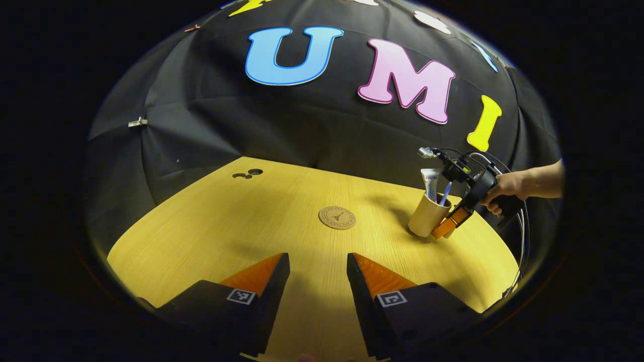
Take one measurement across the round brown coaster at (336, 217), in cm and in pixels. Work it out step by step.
Actual span: about 9.2 cm
Edges: (318, 214), (355, 221)
Span in pixels = sqrt((355 - 318)^2 + (221 - 214)^2) = 38 px
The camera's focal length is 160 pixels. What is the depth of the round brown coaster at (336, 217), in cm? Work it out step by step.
Depth = focal length * actual span / span in pixels = 160 * 9.2 / 38 = 38.7 cm
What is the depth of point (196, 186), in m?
0.37
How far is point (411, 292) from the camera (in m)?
0.07
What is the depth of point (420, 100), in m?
0.40
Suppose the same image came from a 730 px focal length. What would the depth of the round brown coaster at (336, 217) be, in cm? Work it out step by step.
Depth = focal length * actual span / span in pixels = 730 * 9.2 / 38 = 176.7 cm
